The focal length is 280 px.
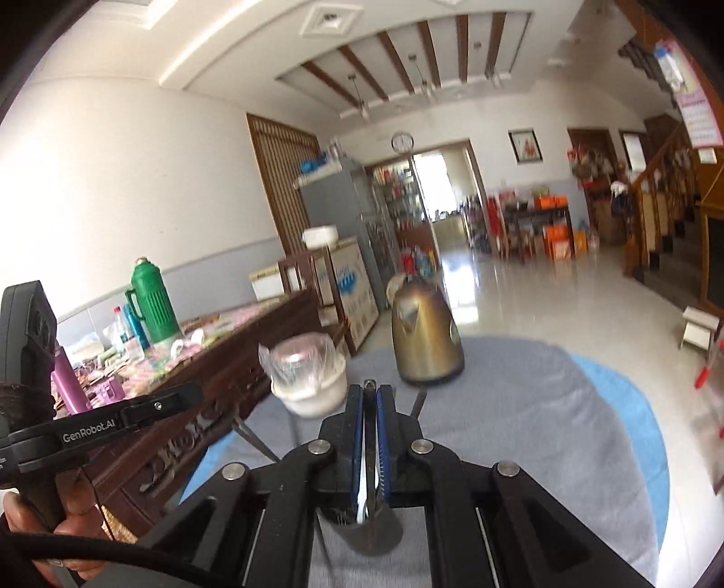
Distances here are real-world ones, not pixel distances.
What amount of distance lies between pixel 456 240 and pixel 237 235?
3.73 m

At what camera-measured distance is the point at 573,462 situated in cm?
27.1

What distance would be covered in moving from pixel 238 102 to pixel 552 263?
4267mm

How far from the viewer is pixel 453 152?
377.8cm

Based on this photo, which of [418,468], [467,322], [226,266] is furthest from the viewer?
[467,322]

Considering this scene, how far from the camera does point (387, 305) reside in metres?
3.10

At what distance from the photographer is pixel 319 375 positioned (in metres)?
0.55

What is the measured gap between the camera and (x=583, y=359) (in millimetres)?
458

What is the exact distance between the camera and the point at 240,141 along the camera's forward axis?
206.1cm

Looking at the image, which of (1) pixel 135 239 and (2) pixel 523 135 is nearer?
(1) pixel 135 239

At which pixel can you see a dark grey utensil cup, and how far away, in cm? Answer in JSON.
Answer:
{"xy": [371, 534], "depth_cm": 22.9}

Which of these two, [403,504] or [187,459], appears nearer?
[403,504]

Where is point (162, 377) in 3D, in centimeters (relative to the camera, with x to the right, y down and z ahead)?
(-45.4, 13.2, 49.1)

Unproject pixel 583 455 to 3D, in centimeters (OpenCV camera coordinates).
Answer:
(31.2, 19.7, 27.1)

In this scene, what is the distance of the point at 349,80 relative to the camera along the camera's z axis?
92.85 inches

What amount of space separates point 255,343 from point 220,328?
6.71 inches

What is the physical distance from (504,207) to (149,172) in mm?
4199

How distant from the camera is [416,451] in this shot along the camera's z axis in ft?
0.25
